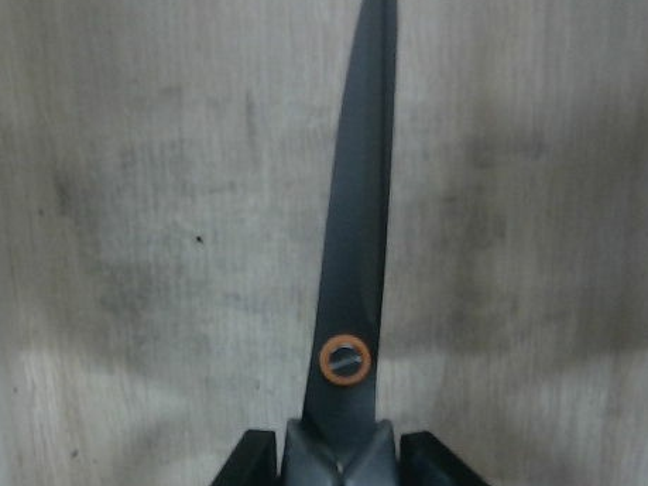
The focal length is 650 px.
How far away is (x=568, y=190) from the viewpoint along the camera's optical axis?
16.4 cm

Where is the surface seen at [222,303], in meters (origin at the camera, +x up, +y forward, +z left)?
(-0.015, 0.166, 0.026)

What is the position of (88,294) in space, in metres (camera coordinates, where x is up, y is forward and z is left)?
(-0.013, 0.165, 0.061)

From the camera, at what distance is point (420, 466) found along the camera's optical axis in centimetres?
12.7

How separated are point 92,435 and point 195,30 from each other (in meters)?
0.11

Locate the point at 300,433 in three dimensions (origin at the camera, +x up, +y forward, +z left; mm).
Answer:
(-40, 134, 5)

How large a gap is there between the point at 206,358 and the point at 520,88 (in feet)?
0.34

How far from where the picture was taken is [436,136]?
0.16 m

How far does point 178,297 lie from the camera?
0.17 metres

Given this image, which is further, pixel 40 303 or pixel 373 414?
pixel 40 303

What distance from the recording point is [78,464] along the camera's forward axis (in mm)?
171

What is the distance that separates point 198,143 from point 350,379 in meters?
0.07

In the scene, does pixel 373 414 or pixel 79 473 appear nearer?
pixel 373 414

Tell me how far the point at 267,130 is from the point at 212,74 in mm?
19

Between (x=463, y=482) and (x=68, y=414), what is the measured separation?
0.11m

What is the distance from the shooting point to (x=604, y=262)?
0.547 ft

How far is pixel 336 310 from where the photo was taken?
5.36 inches

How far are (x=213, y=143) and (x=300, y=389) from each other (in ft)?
0.22

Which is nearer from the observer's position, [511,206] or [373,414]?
[373,414]

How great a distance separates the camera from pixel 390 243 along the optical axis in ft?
0.54

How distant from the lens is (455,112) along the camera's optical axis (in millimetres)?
160
